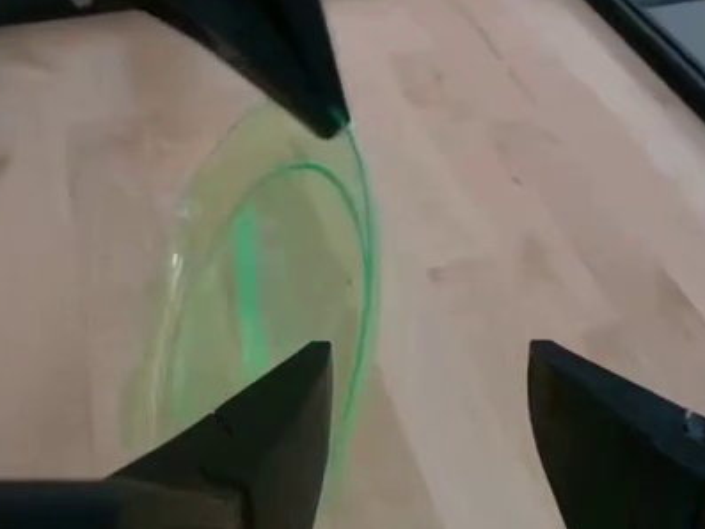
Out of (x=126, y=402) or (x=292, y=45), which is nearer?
(x=292, y=45)

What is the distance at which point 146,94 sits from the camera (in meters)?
0.404

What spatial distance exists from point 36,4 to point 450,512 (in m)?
0.451

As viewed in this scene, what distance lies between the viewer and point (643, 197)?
372 mm

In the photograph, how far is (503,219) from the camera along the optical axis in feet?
1.169

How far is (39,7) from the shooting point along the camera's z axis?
437 millimetres

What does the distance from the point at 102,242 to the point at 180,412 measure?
11.6 cm

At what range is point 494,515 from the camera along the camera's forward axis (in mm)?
257

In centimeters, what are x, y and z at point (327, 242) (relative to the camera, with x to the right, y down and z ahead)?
(-1.4, -1.3, 33.9)

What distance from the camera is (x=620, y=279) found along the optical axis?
334mm

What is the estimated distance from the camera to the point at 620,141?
0.403 m

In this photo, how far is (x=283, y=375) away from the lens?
3.50 inches

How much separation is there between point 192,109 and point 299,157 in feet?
0.282

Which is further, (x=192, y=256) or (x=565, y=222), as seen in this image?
(x=565, y=222)

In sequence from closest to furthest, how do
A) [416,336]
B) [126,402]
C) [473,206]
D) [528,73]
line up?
[126,402]
[416,336]
[473,206]
[528,73]

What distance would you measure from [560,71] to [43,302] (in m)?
0.392

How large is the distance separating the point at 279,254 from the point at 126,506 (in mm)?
299

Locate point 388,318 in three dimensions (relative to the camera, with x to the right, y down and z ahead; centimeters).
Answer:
(1.9, 2.9, 31.2)

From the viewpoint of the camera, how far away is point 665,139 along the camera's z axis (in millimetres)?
407

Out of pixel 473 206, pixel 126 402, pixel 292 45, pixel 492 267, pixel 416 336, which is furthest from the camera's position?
pixel 473 206

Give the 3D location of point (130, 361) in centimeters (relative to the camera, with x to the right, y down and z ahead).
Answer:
(-11.1, 4.8, 29.1)

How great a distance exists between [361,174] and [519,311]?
0.414ft
